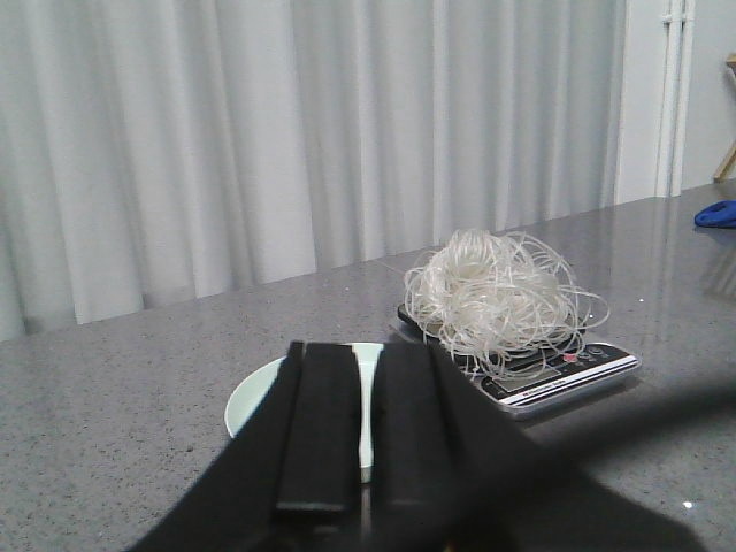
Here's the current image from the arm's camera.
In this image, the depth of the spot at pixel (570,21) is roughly 39.2 inches.
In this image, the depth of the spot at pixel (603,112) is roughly 42.4 inches.
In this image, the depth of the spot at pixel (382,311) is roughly 26.7 inches.
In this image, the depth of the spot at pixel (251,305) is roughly 29.0 inches.
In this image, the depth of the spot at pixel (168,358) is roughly 23.3 inches.
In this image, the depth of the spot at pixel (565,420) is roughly 17.0 inches.
